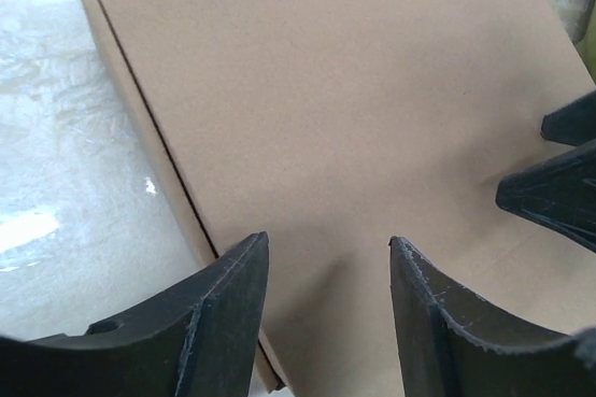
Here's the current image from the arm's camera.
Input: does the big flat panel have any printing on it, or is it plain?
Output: plain, no printing visible
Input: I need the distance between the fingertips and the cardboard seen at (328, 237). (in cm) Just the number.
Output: 1.9
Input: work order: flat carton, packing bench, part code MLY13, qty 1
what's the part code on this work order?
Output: the part code is MLY13.
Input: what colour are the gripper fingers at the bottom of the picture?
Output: the gripper fingers are black.
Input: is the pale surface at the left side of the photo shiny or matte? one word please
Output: shiny
